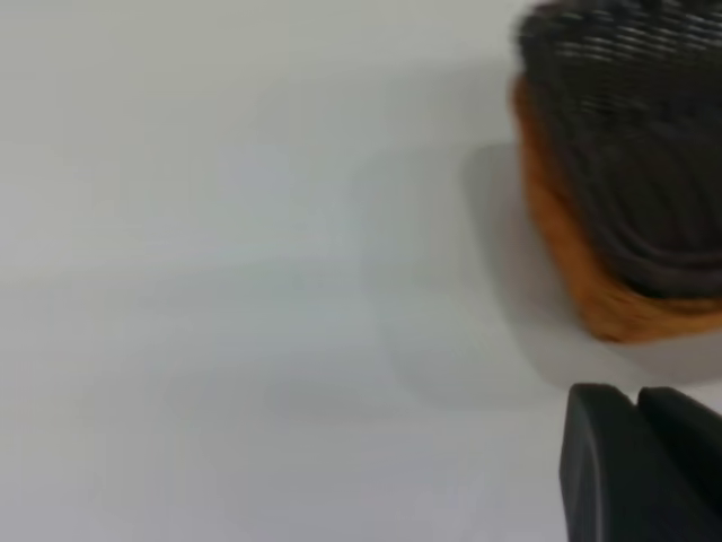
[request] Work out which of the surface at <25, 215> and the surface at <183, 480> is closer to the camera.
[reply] the surface at <183, 480>
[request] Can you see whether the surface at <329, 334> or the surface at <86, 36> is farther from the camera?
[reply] the surface at <86, 36>
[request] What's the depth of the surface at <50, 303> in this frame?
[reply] 0.418 m
